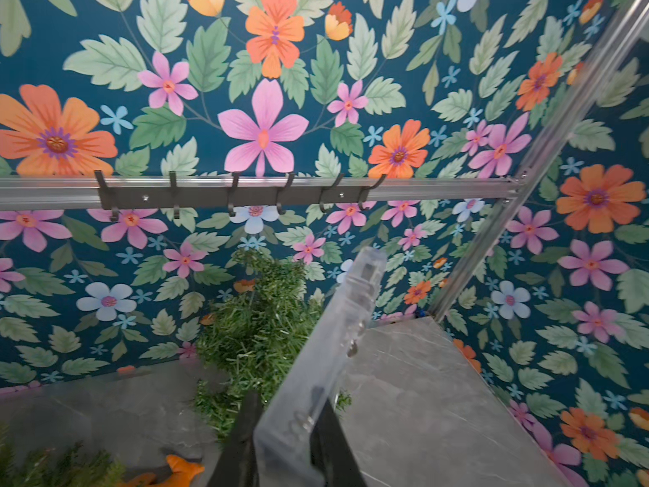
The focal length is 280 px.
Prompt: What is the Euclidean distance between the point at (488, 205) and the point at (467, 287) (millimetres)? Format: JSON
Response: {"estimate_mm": 230}

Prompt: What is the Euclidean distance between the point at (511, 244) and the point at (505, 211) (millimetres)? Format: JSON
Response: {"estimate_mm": 76}

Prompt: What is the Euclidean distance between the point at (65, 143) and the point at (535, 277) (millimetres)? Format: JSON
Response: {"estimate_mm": 887}

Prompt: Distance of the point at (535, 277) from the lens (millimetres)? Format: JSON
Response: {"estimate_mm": 691}

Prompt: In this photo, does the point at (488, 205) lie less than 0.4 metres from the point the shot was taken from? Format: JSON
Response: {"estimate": false}

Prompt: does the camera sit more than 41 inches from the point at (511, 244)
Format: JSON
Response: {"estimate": false}

